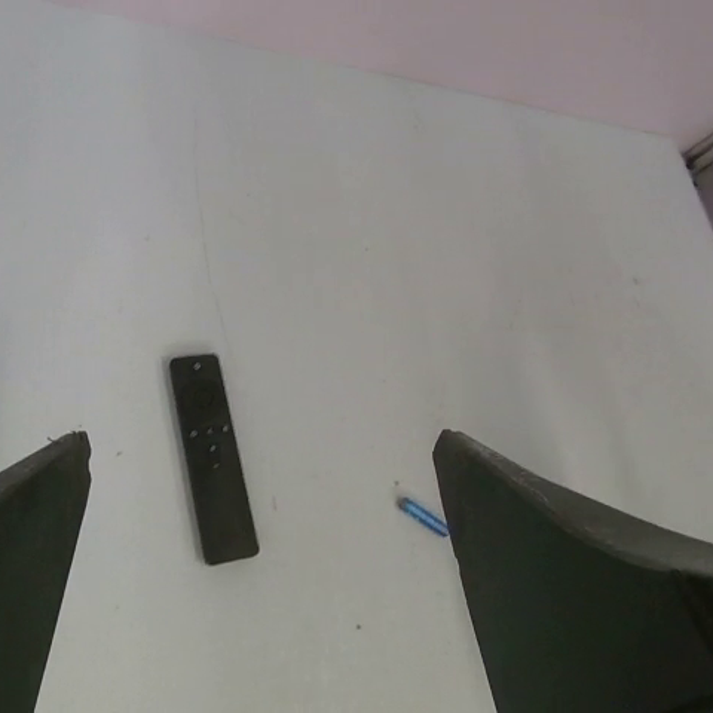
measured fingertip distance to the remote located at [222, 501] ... 26.2 cm
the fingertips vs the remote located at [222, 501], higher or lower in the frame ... higher
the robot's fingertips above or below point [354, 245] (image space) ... below
